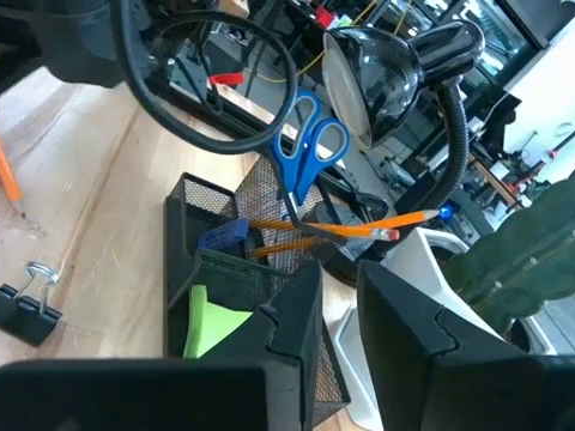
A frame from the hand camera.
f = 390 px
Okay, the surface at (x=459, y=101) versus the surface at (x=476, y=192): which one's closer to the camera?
The surface at (x=459, y=101).
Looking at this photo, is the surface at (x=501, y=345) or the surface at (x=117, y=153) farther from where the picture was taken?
The surface at (x=117, y=153).
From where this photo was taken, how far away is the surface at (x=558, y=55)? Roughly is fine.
About 423 cm.
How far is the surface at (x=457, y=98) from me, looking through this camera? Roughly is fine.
About 40 cm.
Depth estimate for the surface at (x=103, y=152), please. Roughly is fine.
About 36 cm.
